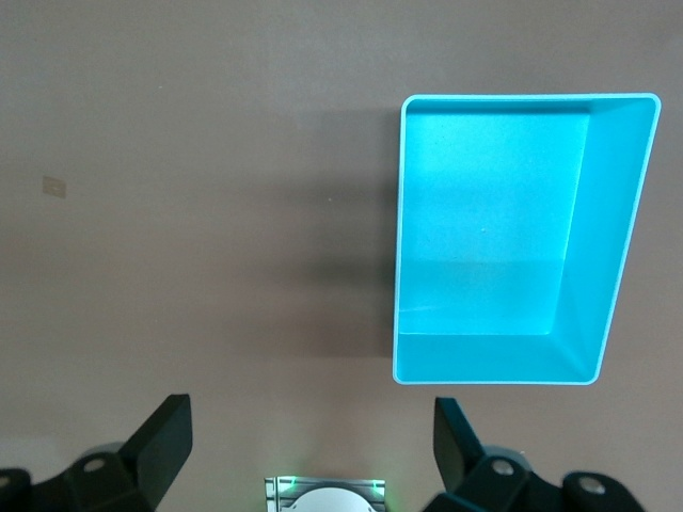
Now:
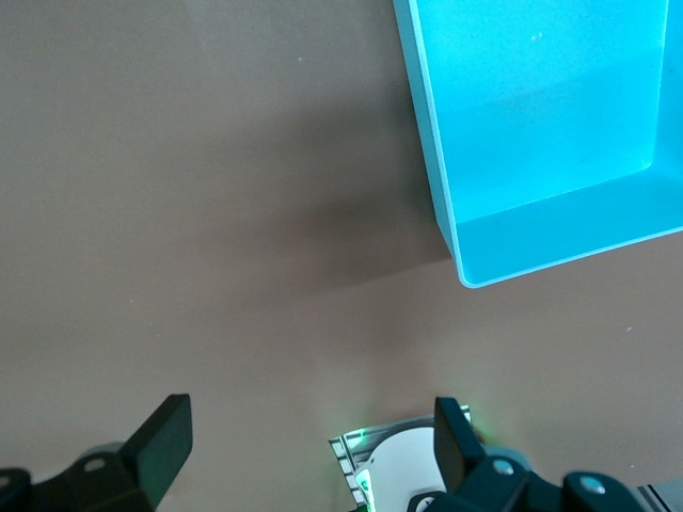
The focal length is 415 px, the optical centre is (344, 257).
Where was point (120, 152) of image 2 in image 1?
[190, 221]
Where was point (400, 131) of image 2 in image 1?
[381, 262]
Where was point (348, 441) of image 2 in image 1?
[280, 484]
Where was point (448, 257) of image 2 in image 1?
[391, 356]
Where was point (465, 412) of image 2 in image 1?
[380, 486]
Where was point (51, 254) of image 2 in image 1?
[114, 272]
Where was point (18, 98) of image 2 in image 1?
[141, 172]
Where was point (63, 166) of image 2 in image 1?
[149, 219]
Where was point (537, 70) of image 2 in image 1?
[480, 250]
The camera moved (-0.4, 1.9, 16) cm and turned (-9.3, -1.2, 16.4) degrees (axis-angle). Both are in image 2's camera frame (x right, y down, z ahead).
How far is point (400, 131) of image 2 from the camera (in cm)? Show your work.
Match in image 1: (381, 262)
Lens distortion: small
With the camera's turn undone = (381, 262) rotated by (9.3, 1.2, -16.4) degrees = (380, 183)
Shift in y = 183 - 131 = 52 px
Pixels from centre = 183 - 257 = -74 px
Depth = (focal length · move down - pixels from centre · move ahead) / shift = (415 · 1.9 - (-74) · 16) / 52 = (788.5 - (-1184)) / 52 = 1972.5 / 52 = 37.9 cm
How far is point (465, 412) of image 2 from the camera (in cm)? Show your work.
Match in image 1: (380, 486)
Lens distortion: small
With the camera's turn undone = (380, 486) rotated by (9.3, 1.2, -16.4) degrees = (436, 387)
Shift in x = 436 - 465 = -29 px
Pixels from centre = 436 - 344 = 92 px
Depth = (focal length · move right - pixels from centre · move ahead) / shift = (415 · (-0.4) - 92 · 16) / (-29) = (-166 - 1472) / (-29) = -1638 / (-29) = 56.5 cm
